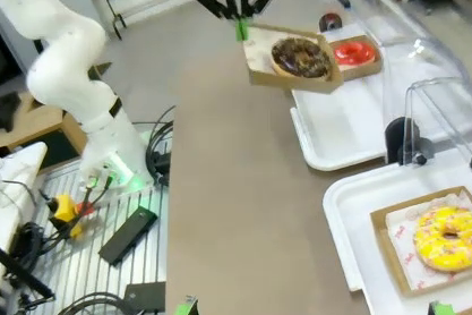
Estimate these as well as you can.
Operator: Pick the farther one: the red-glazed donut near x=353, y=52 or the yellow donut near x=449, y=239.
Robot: red-glazed donut
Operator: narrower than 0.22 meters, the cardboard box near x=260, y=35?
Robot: Yes
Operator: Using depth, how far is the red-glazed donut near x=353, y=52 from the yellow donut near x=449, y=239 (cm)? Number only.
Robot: 49.4
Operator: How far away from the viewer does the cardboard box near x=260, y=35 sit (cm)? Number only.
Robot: 60.1
